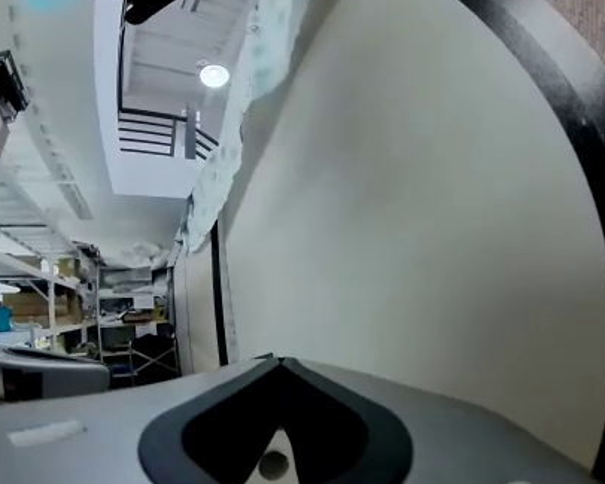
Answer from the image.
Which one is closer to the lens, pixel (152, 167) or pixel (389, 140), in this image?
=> The closer one is pixel (389, 140).
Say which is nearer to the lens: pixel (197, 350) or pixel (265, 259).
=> Pixel (265, 259) is closest.
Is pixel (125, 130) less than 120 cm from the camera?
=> No.
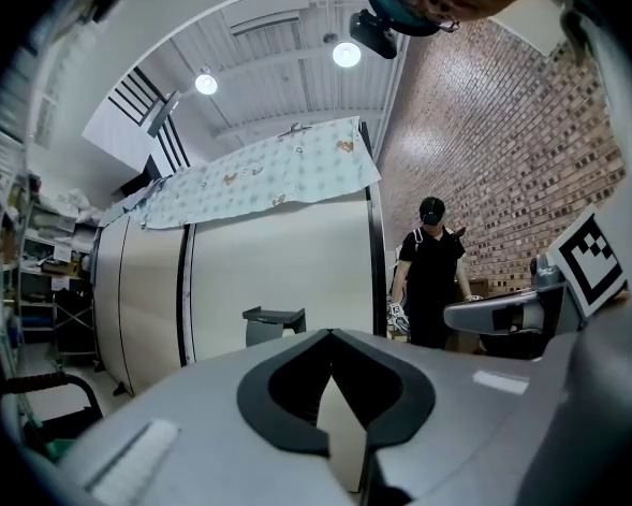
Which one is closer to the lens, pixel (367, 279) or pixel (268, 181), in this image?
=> The closer one is pixel (367, 279).
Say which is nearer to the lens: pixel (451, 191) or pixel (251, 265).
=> Pixel (251, 265) is closest.
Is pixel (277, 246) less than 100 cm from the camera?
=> Yes.
